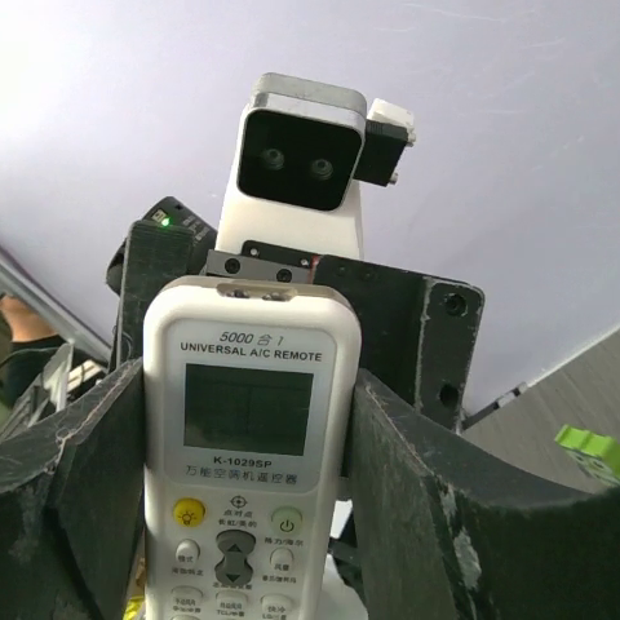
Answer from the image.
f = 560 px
**Question:** In a straight line, how far is the remote control near [251, 517] from the fingertips? Roughly is fine.
**Answer:** 4 centimetres

